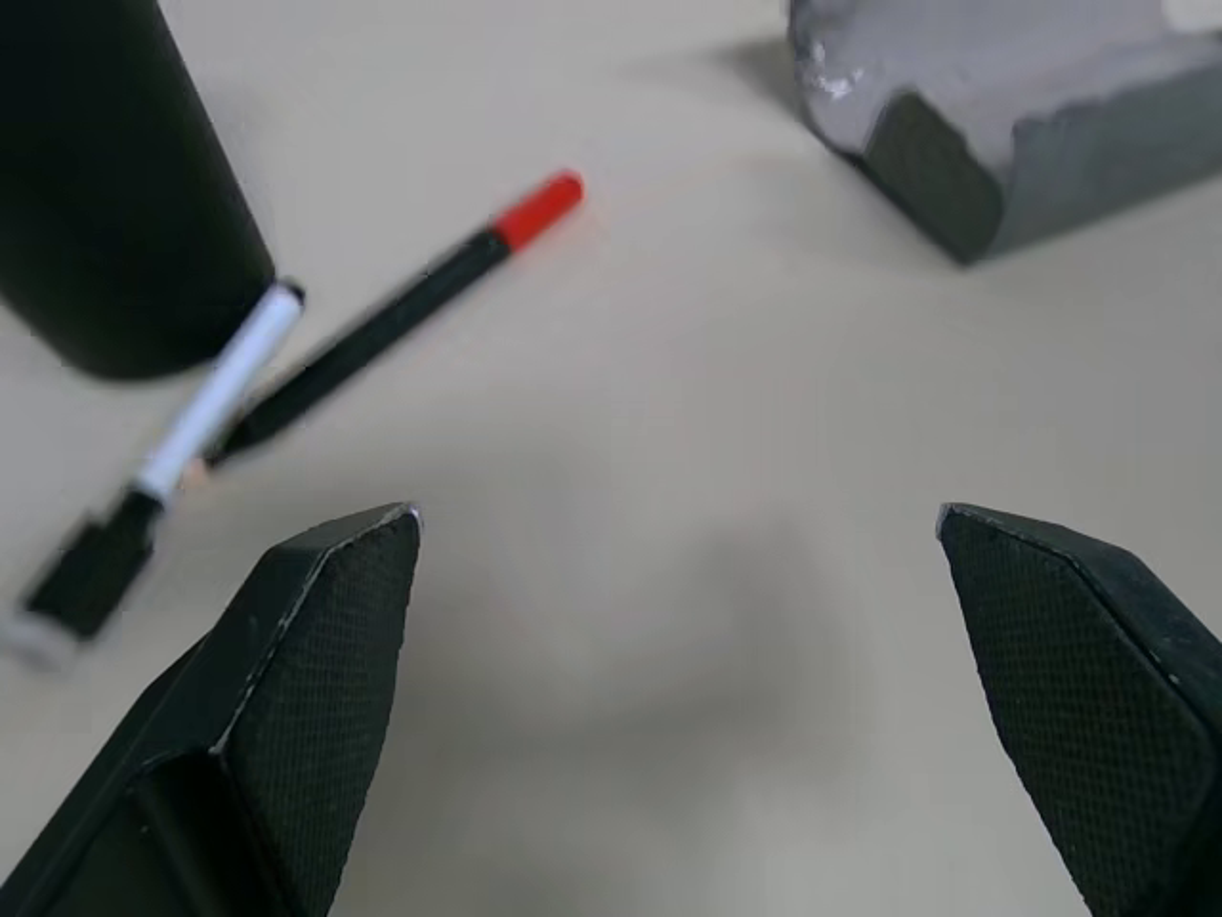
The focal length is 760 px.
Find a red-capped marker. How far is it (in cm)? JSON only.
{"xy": [558, 195], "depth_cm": 22.2}
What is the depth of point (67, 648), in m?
0.151
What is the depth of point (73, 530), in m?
0.168
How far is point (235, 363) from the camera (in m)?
0.192
